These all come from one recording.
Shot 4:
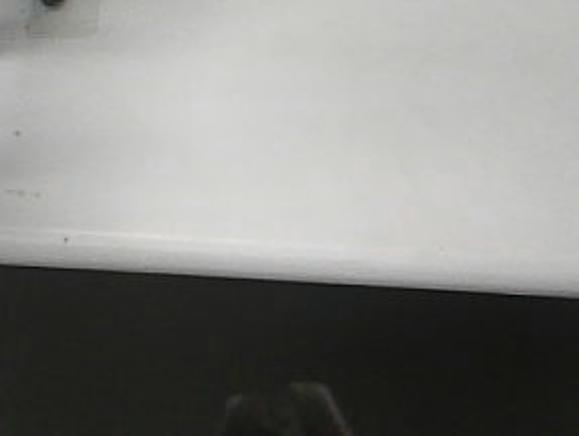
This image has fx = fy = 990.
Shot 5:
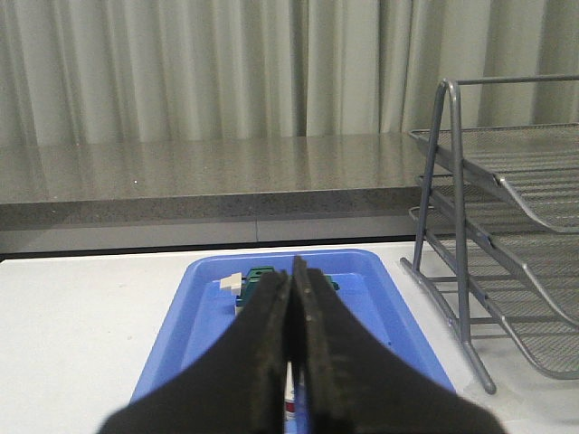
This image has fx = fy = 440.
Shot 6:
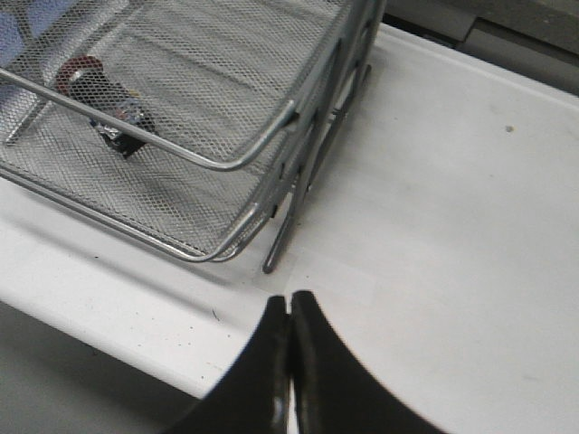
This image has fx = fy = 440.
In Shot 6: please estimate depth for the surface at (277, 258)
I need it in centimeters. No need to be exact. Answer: 40 cm
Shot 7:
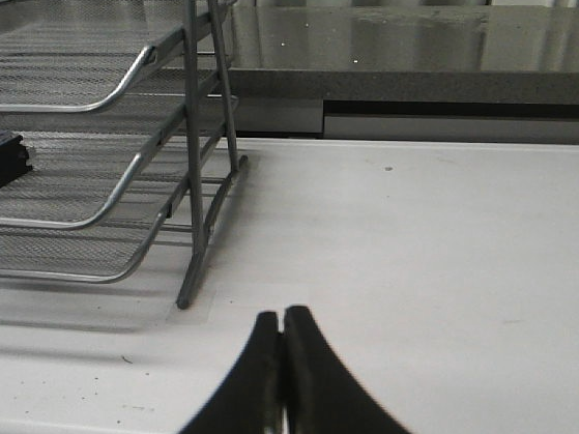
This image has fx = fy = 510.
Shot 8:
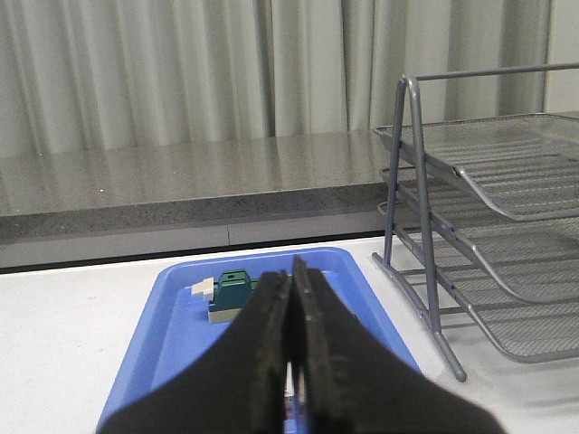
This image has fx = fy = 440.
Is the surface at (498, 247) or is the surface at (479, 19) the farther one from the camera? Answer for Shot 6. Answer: the surface at (479, 19)
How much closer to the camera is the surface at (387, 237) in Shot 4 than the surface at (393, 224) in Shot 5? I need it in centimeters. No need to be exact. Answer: 35 cm
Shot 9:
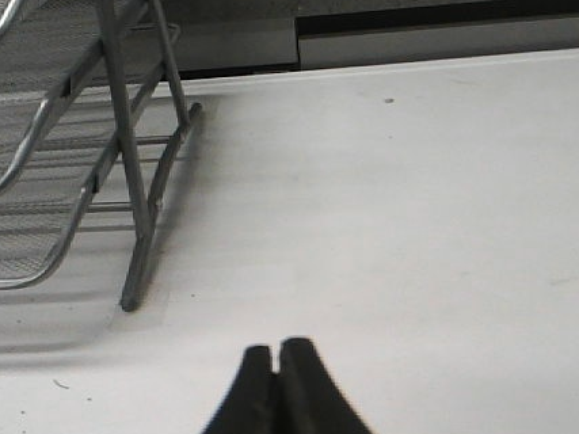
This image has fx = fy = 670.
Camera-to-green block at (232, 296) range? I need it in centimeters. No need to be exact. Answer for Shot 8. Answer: 51 cm
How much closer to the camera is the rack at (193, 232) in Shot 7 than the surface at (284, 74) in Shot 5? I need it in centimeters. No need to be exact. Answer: 83 cm
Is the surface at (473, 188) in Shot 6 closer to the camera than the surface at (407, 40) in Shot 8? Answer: yes
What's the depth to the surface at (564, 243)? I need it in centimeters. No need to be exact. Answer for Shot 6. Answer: 44 cm
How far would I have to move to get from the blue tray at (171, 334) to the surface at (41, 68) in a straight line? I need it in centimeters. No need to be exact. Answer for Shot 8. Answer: 100 cm
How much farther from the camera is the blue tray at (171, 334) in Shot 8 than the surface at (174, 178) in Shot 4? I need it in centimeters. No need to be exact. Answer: 11 cm
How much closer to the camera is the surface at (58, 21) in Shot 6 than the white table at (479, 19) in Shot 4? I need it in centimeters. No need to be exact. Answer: 6 cm
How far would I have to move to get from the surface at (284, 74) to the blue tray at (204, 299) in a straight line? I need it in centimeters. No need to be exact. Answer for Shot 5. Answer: 85 cm
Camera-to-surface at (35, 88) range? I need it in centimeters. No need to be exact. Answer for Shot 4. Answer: 41 cm
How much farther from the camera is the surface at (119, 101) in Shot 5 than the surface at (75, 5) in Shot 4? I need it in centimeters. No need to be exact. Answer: 87 cm
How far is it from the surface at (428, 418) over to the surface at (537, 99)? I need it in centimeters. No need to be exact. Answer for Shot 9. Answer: 36 cm
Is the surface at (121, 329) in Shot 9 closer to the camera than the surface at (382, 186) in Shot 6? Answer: yes
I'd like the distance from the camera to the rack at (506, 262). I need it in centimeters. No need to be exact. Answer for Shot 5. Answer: 37 cm
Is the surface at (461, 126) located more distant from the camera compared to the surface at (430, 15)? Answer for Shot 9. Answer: no
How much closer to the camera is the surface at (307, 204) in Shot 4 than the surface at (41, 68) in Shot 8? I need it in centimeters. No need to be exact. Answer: 80 cm
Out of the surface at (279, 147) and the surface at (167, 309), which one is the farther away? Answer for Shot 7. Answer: the surface at (279, 147)
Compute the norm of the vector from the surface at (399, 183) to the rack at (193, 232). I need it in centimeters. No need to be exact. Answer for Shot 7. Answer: 26 cm
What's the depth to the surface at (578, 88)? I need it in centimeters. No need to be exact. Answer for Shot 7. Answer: 62 cm
